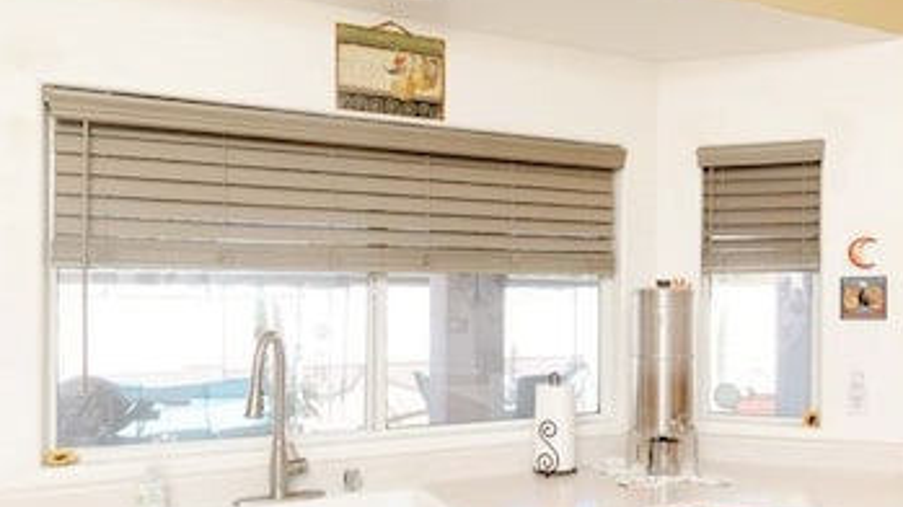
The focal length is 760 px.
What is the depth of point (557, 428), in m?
2.455
